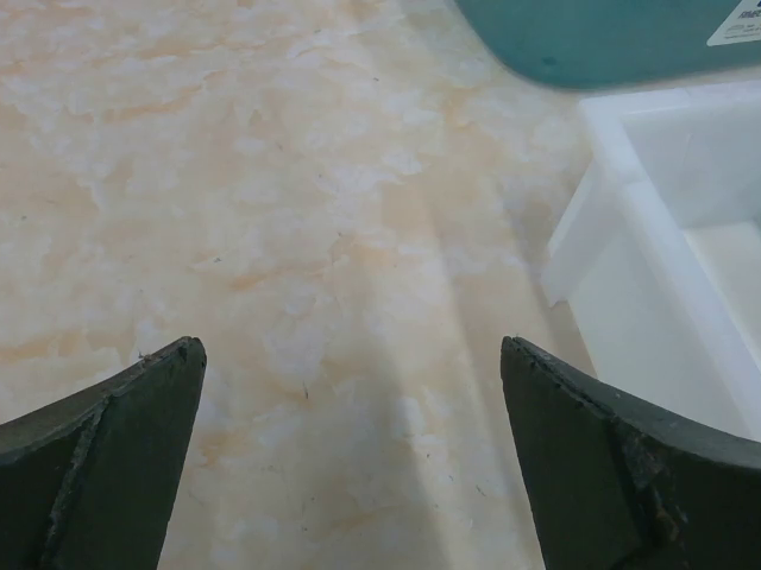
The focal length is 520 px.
Query: If the arm reached for the image centre instead of the labelled teal container at (x=580, y=44), which way would it be off from the labelled teal container at (x=580, y=44), right or left?
Options: right | left
Result: left
Query: The labelled teal container at (x=580, y=44) sits toward which compass direction, west or east, if this photo was taken with the camera level and looking south?
Options: west | east
Result: west
